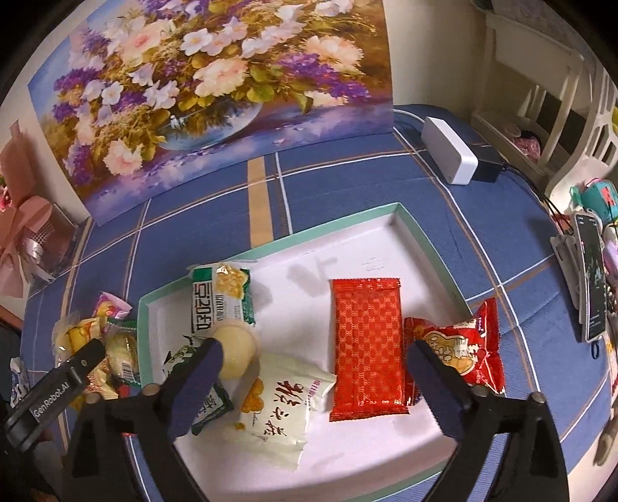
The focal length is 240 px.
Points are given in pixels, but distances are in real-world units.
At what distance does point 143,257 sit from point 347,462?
1.129 ft

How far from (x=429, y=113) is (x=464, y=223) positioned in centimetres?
30.4

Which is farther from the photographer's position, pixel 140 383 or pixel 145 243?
pixel 145 243

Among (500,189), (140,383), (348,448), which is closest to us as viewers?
(348,448)

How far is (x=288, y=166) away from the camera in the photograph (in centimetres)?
31.0

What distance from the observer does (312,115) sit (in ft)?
0.96

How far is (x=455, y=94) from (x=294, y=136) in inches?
15.51

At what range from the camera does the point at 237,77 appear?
22.7cm

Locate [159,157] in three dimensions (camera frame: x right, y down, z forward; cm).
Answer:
(-24.4, -18.2, 28.6)

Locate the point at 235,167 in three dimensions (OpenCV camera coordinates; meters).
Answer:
(-0.121, -0.164, 0.331)

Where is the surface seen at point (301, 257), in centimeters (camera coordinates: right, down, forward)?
(-1.1, -1.4, 23.5)

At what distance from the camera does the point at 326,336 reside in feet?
0.65

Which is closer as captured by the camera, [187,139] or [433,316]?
[433,316]

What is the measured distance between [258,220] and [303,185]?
0.07 meters

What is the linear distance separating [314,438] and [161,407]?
0.456 feet

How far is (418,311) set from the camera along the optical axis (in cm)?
19.6

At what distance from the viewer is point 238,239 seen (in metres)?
0.26

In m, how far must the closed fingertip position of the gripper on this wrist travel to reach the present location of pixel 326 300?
0.08

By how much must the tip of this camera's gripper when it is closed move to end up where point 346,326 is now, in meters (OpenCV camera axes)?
(0.026, 0.008, 0.060)

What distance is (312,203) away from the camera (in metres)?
0.27

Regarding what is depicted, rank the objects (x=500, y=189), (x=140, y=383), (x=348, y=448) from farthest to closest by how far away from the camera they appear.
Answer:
(x=500, y=189), (x=140, y=383), (x=348, y=448)

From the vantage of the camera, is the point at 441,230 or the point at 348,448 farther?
the point at 441,230

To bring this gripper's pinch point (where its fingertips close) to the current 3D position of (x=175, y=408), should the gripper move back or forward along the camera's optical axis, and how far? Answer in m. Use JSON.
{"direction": "back", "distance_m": 0.064}

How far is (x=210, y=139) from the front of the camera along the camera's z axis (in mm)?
290

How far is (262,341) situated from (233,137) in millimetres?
289

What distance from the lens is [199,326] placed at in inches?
7.10

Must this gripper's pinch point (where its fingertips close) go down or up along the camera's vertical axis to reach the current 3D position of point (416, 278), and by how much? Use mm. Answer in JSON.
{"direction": "up", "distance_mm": 31}
